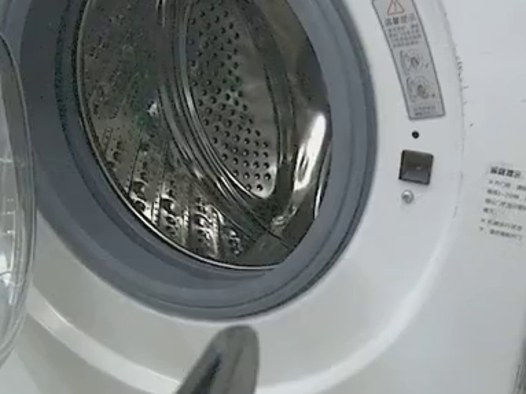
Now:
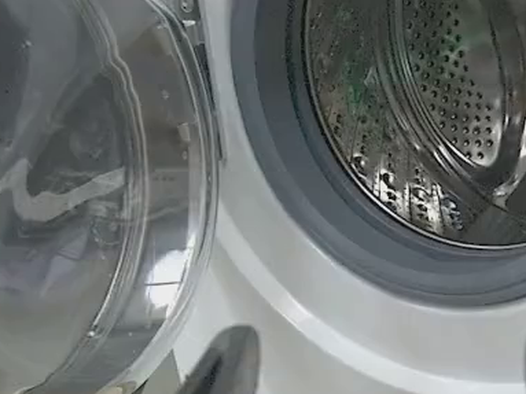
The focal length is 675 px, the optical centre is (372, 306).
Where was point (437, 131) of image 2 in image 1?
[220, 163]
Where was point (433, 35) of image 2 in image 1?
[215, 74]
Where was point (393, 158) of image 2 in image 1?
[175, 186]
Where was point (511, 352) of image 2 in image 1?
[260, 358]
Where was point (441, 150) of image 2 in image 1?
[223, 181]
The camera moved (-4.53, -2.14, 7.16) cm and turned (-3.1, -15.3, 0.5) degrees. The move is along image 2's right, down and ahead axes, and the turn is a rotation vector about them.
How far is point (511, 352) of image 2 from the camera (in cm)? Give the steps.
In image 1: (260, 358)
Lens distortion: small
With the camera's turn undone = (260, 358) rotated by (3.1, 15.3, -0.5) degrees = (442, 321)
Shift in x = 442 - 511 = -69 px
Pixels from centre = 442 - 372 = 70 px
Depth = (focal length * move right - pixels from centre * move ahead) / shift = (675 * (-4.53) - 70 * 7.16) / (-69) = (-3057.75 - 501.2) / (-69) = -3558.95 / (-69) = 51.6 cm
